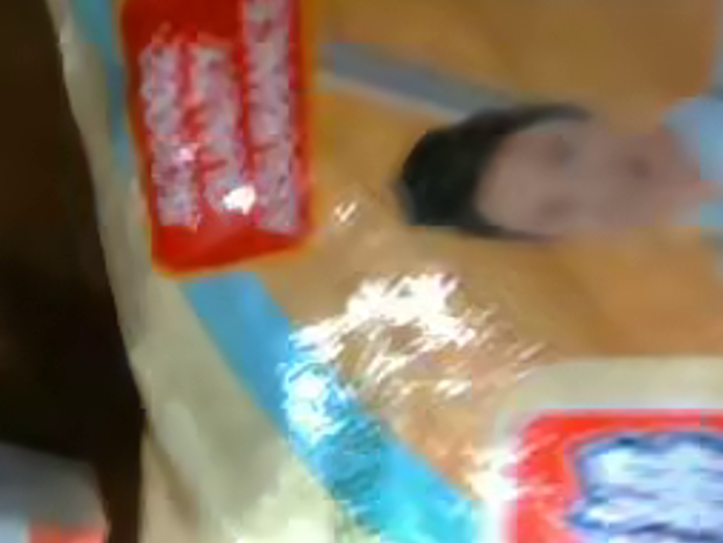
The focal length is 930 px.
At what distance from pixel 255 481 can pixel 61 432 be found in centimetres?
4.0

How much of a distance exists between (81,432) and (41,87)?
5.1 centimetres

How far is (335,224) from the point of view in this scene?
95 millimetres

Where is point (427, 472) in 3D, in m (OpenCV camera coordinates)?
(0.007, 0.024, 0.113)

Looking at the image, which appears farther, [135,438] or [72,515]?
[135,438]

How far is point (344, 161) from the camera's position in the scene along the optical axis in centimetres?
9.2

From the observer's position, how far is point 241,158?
0.294 ft

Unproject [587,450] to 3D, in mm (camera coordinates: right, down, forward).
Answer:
(26, 21, 117)

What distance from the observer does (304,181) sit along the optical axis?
0.302 feet

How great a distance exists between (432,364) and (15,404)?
0.062 m

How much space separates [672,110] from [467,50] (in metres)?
0.020

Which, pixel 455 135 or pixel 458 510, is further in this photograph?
pixel 458 510

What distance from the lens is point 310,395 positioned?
10.4cm

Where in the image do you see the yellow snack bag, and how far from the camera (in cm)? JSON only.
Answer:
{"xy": [527, 341], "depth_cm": 10.8}

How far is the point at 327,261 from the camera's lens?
9.7 cm

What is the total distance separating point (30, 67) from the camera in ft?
0.395

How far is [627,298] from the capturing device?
0.348ft
